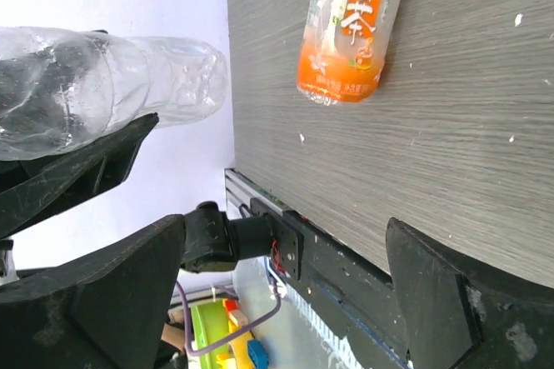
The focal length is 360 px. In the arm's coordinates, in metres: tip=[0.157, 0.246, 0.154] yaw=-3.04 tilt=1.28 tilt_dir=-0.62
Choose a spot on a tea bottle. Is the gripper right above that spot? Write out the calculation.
Tea bottle: at (347, 43)
Where the gripper would land: (515, 200)
Offset right in the picture ≈ -0.094 m
Offset up in the picture ≈ 0.094 m
Picture right, in the arm's axes = (cos(yaw), sin(yaw)) = (cos(-3.04), sin(-3.04)) = (-0.995, -0.101)
Picture up, in the arm's axes = (-sin(yaw), cos(yaw)) = (0.101, -0.995)
Move = offset right · picture right + offset up · picture up = -0.094 · (-0.995, -0.101) + 0.094 · (0.101, -0.995) = (0.103, -0.084) m
New position = tip + move = (0.157, 0.246) + (0.103, -0.084) = (0.260, 0.162) m
Distance to move = √(0.103² + (-0.084)²) = 0.133 m
Lined up (within 0.02 m)? 0.133 ≥ 0.02, so no
